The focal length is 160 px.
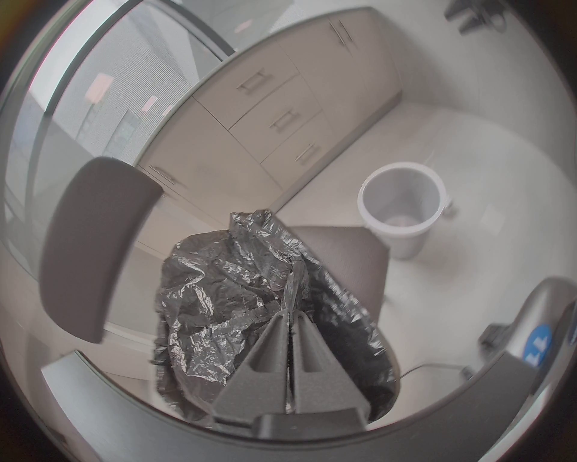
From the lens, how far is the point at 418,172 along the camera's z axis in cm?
35.1

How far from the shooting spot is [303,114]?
671 millimetres

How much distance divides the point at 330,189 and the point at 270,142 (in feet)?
1.338

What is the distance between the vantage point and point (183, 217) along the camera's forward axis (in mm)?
325

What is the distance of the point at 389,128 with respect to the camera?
804 mm

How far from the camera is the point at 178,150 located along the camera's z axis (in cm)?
54.0

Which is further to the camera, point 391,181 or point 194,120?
point 194,120

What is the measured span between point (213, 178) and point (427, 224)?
819mm

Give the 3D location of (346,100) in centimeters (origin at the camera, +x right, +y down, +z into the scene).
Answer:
(33.7, -75.2, 69.6)

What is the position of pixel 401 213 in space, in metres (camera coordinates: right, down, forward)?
(0.439, -0.070, 0.520)

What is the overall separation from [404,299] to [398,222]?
0.291m

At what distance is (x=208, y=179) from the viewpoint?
0.673 m

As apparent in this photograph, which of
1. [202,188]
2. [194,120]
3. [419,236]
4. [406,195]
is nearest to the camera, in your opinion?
[419,236]

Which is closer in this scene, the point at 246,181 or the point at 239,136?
the point at 239,136

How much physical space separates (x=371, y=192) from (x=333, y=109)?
2.010 ft

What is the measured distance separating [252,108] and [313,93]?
0.325m

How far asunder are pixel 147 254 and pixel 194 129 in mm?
716

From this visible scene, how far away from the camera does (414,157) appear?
612 millimetres

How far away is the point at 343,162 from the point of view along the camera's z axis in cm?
90.1

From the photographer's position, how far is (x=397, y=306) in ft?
1.366

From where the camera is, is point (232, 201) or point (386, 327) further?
point (232, 201)

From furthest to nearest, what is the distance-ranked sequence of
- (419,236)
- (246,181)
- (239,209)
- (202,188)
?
(239,209)
(246,181)
(202,188)
(419,236)

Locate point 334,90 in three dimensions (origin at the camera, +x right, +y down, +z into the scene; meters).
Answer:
(0.248, -0.756, 0.641)
